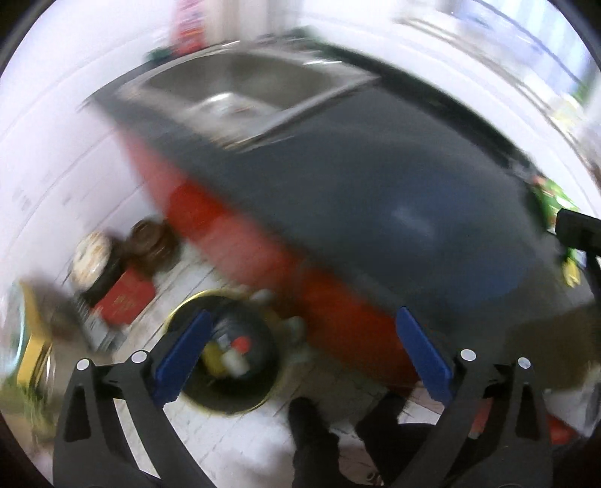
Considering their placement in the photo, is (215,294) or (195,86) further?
(195,86)

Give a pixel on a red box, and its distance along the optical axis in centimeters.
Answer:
[124,300], 66.0 centimeters

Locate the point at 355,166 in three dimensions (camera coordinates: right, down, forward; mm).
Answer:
(58, -84, 233)

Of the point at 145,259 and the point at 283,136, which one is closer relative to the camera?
the point at 283,136

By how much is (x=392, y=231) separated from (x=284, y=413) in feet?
2.682

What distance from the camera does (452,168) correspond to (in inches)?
10.52

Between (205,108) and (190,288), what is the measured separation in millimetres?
697

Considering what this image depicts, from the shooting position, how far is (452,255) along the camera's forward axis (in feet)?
0.634

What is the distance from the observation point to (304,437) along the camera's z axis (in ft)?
1.740

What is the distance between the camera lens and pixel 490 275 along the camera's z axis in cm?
18.8

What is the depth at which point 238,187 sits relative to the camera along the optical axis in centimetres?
20.1

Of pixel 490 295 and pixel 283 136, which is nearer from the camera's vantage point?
pixel 490 295

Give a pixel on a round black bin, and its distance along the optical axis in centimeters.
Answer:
(229, 353), 52.0 centimeters

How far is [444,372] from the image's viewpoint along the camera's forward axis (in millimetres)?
61

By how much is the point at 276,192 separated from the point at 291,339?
0.324 metres

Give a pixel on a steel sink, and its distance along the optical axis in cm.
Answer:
(240, 94), 55.6 cm

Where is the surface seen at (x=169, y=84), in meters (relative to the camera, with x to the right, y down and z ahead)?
(-0.338, -0.408, 0.409)

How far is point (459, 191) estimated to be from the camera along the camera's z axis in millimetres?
244

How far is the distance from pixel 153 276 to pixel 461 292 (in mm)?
1077

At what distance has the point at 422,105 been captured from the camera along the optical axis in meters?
0.371
